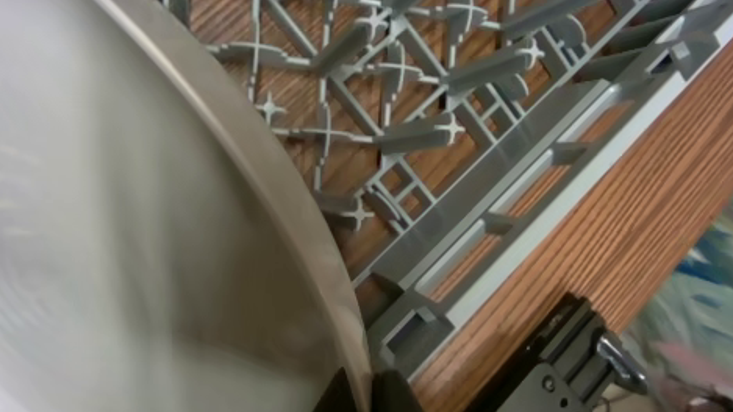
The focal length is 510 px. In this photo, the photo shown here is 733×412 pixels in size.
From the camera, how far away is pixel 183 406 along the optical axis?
145 millimetres

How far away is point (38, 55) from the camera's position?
4.22 inches

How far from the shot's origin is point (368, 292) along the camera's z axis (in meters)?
0.260

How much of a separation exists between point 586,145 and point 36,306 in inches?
8.84

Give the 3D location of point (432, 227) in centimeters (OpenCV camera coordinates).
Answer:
(3.5, 1.1, 26.7)

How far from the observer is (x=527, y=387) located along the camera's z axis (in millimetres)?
303

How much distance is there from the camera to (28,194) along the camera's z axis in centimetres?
12.8

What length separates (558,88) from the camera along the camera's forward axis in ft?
1.003

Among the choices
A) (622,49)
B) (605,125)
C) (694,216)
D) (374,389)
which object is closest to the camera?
(374,389)

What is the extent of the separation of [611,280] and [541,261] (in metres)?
0.062

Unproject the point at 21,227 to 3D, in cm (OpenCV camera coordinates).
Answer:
(-9.2, 0.6, 13.4)

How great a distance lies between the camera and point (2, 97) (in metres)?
0.115

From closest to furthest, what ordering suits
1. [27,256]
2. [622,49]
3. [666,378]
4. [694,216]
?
[27,256], [622,49], [694,216], [666,378]

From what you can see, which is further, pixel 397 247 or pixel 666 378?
pixel 666 378

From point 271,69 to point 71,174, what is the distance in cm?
15.8

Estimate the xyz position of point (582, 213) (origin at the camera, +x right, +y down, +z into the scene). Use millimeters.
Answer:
(145, 5, 339)

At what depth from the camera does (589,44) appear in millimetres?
323

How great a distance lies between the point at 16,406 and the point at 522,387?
0.833 feet

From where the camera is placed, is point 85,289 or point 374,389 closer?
point 374,389

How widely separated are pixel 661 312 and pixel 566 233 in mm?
859

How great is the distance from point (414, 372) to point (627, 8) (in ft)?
0.909

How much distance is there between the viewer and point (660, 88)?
230 millimetres

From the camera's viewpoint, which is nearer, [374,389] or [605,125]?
[374,389]
